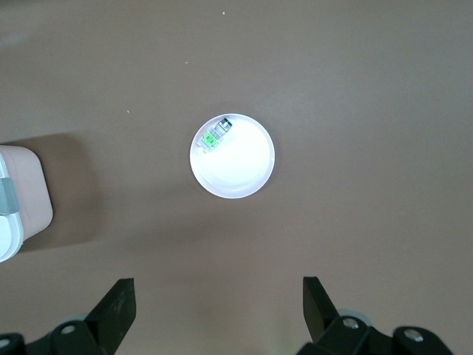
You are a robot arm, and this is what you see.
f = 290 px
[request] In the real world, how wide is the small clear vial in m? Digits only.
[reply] 0.037
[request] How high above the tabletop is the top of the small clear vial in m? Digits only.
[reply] 0.029
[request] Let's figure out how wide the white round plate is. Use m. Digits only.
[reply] 0.185
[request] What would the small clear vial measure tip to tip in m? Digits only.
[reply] 0.077
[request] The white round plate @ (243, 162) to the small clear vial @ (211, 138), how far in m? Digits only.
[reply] 0.090
